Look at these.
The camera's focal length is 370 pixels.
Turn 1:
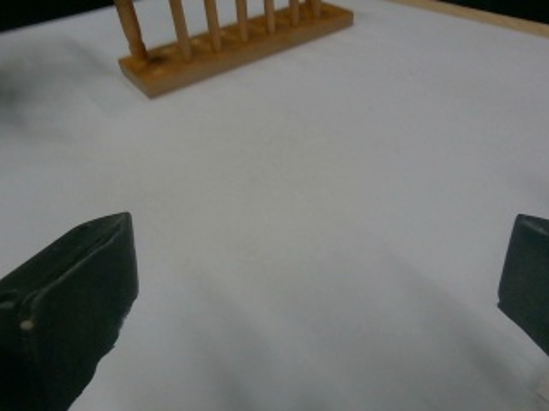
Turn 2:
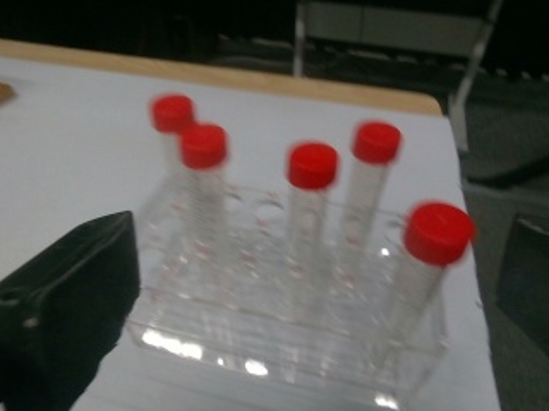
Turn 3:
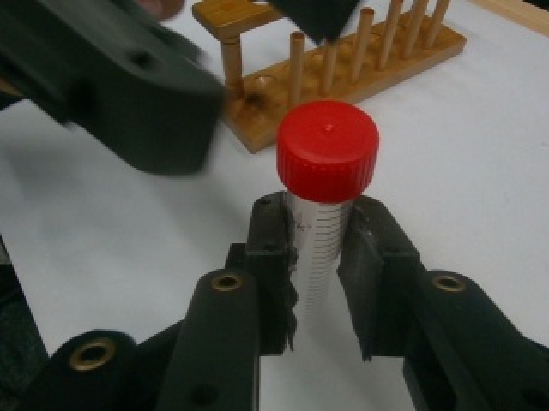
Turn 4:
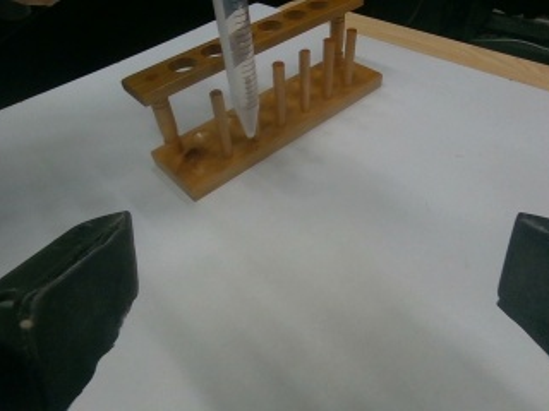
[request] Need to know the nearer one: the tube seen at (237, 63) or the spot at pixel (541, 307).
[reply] The spot at pixel (541, 307)
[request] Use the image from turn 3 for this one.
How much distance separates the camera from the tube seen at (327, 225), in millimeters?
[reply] 79 mm
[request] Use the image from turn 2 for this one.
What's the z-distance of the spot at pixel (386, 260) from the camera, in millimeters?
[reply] 188 mm
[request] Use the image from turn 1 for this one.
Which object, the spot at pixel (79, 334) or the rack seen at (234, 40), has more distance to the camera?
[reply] The rack seen at (234, 40)
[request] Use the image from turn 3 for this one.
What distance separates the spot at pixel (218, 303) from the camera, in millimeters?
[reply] 65 mm
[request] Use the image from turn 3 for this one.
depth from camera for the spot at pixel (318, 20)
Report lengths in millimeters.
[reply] 106 mm
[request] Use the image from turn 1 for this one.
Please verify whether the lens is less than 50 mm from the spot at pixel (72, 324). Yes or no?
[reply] No
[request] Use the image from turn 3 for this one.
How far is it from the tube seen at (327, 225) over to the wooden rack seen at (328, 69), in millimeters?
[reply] 223 mm
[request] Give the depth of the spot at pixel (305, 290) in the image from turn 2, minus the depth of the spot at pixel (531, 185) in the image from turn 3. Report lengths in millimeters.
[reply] -82 mm
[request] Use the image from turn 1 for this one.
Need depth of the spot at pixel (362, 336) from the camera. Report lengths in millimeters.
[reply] 155 mm
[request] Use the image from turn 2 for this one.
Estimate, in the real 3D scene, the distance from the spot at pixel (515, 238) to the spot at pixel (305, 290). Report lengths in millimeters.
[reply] 110 mm
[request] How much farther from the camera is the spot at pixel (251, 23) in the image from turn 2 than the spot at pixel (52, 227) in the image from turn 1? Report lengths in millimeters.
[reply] 1933 mm
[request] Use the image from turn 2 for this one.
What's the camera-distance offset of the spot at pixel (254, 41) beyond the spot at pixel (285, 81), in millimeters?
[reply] 1694 mm
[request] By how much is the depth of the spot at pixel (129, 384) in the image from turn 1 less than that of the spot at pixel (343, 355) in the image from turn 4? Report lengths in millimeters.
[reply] 64 mm
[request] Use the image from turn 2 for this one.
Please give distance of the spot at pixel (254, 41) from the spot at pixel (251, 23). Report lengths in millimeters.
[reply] 110 mm
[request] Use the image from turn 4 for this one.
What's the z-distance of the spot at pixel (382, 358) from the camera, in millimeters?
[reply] 208 mm
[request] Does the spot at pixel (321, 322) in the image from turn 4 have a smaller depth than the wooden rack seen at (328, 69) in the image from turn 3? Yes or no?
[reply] Yes
